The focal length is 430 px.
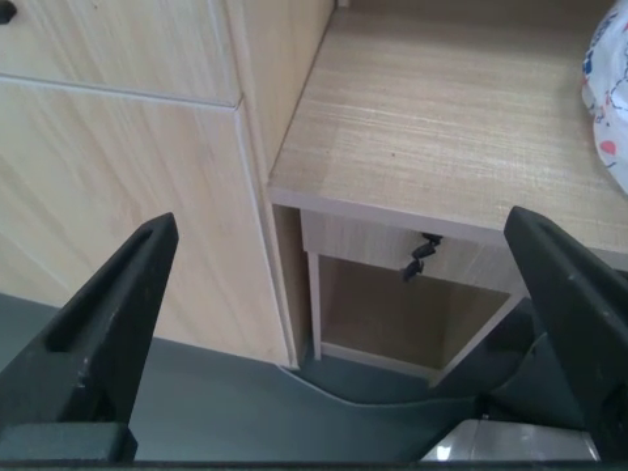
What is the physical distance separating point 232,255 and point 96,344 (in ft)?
1.573

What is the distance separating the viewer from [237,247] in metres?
0.533

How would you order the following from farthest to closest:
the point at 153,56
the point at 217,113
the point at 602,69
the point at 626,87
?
the point at 602,69
the point at 626,87
the point at 217,113
the point at 153,56

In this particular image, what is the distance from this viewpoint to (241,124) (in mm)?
352

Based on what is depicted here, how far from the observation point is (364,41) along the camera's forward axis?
562mm

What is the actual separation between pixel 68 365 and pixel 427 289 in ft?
3.265

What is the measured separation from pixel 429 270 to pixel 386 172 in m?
0.144

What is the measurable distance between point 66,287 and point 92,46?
67.3 cm

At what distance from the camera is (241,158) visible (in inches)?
15.21

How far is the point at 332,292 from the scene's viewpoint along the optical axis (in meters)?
1.006

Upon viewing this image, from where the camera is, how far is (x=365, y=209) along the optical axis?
42.7 cm

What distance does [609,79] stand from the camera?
42.1 cm

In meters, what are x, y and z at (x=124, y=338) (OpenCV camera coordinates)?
(-0.041, 0.022, 0.091)

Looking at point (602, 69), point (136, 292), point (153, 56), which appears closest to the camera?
point (136, 292)

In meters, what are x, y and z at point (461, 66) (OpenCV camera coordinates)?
(0.180, -0.208, 0.536)

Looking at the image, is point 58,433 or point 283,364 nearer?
point 58,433

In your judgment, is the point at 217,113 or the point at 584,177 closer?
the point at 217,113

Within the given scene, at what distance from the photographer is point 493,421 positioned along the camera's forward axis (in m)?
0.968

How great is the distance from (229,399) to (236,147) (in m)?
0.809

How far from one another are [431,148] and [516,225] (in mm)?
352

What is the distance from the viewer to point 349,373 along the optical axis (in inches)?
41.11

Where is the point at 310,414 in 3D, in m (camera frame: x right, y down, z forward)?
(-0.010, 0.420, 0.997)

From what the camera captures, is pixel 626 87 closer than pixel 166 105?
No
